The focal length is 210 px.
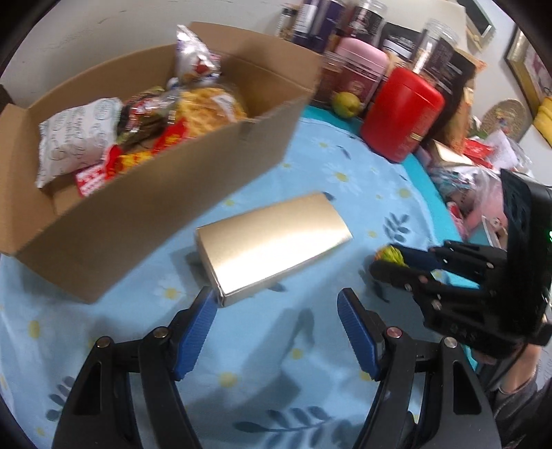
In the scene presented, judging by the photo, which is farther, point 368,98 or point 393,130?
point 368,98

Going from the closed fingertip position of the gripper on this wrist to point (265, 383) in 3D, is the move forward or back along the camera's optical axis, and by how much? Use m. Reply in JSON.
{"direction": "back", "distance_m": 0.018}

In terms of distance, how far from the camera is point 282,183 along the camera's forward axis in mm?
204

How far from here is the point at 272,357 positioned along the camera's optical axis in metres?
0.12

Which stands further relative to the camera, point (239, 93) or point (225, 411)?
point (239, 93)

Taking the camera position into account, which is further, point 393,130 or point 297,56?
point 393,130

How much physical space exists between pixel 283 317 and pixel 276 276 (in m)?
0.04

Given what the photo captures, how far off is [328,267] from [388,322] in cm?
7.5

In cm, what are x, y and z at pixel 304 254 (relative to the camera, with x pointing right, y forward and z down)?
(1.7, 12.8, 1.2)

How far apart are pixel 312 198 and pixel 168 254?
11.3cm

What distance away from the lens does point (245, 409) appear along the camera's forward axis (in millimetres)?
99

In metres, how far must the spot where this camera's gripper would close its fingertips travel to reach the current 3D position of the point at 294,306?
0.03

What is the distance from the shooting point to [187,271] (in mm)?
138

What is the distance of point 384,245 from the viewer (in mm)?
197

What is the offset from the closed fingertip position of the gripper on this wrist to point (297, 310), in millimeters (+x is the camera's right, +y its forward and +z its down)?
(16, 14, 20)

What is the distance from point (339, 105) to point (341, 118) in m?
0.03

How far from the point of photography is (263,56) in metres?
0.16

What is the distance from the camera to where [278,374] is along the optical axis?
117 mm

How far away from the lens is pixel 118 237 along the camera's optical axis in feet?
0.30

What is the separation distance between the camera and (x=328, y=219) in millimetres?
147

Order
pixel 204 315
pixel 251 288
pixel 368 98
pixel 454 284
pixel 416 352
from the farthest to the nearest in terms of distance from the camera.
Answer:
pixel 368 98, pixel 454 284, pixel 251 288, pixel 204 315, pixel 416 352

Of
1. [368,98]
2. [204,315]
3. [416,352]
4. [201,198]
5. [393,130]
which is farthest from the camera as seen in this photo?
[368,98]

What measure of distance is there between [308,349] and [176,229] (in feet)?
0.42

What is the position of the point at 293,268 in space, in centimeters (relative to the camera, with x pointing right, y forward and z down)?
(1.0, 12.5, 2.1)

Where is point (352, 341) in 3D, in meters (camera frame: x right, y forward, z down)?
(0.036, 0.087, 0.051)

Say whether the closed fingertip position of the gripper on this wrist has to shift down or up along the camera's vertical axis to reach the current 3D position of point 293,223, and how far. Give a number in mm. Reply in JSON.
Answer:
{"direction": "up", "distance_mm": 41}
